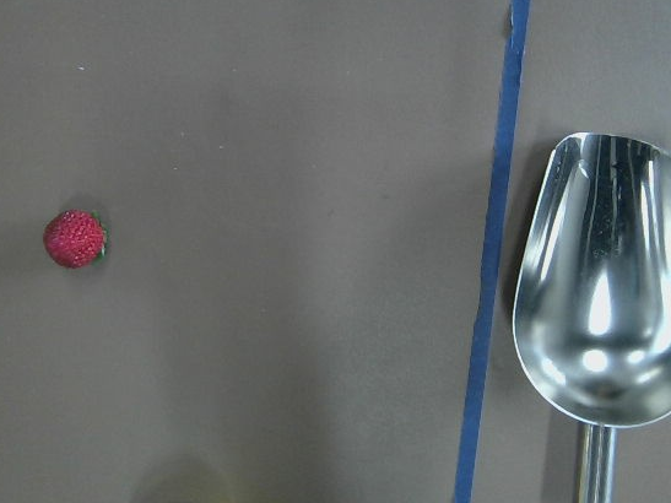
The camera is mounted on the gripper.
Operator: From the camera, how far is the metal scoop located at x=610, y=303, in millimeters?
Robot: Close to 297 millimeters.
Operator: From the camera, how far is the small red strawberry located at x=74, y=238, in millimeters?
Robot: Close to 310 millimeters.
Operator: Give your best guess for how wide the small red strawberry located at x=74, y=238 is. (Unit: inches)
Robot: 1.2 inches
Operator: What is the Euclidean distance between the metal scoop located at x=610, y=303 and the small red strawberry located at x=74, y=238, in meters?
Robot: roughly 0.289 meters
